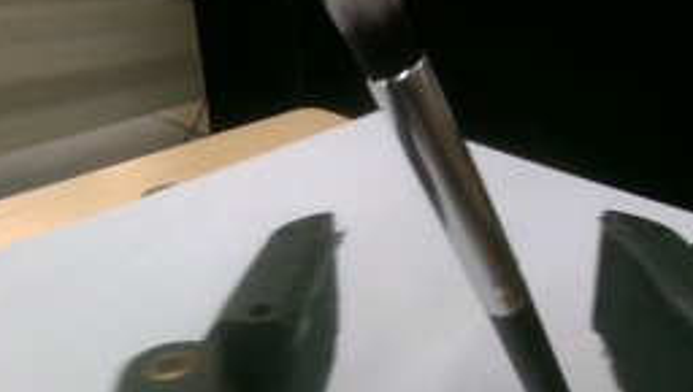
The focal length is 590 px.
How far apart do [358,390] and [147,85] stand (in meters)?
1.619

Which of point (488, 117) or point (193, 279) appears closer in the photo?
point (193, 279)

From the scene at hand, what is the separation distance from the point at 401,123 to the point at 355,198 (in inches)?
15.46

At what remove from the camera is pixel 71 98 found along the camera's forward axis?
5.209ft

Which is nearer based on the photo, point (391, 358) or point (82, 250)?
point (391, 358)

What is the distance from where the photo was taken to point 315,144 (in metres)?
0.553

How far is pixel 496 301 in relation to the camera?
0.272ft

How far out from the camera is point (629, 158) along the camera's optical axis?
0.934 m

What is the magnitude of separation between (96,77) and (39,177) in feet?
1.176

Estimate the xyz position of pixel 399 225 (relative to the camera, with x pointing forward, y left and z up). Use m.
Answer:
(0.429, -0.040, -0.022)

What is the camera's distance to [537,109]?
1.042m

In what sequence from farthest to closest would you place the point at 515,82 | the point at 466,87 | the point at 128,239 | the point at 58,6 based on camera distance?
the point at 58,6 → the point at 466,87 → the point at 515,82 → the point at 128,239

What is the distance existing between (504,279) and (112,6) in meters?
1.703

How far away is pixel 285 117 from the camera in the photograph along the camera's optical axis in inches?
26.43

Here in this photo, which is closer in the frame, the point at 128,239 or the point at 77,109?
the point at 128,239

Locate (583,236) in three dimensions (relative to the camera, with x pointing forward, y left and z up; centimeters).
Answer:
(42.2, -17.8, -3.0)

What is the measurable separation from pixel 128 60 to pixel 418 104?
5.741 ft

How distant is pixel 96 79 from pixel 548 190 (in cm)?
142.8

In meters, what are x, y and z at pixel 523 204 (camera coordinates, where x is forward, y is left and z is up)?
(0.465, -0.145, -0.007)

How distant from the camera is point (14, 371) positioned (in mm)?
291

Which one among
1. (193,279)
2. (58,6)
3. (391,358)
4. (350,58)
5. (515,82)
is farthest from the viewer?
(58,6)

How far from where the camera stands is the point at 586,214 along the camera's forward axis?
453 mm

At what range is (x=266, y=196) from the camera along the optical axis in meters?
0.460
